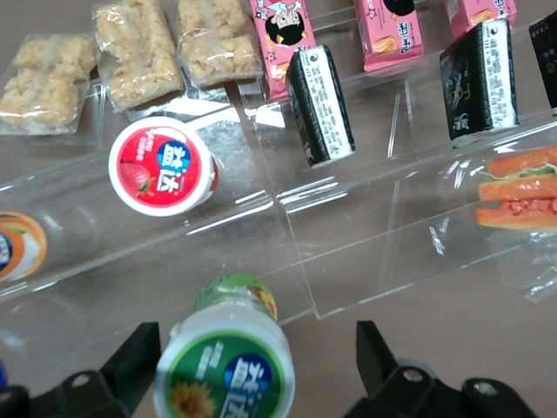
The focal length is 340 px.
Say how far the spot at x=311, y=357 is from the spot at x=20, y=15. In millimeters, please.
About 459 millimeters
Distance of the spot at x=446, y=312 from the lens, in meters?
About 0.38 meters
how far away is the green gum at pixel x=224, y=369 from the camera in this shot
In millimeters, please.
About 125 millimeters
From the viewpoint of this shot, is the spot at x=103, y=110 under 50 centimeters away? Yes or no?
Yes
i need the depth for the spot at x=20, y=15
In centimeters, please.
About 33 centimeters
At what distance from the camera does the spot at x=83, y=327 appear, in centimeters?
About 34 centimeters
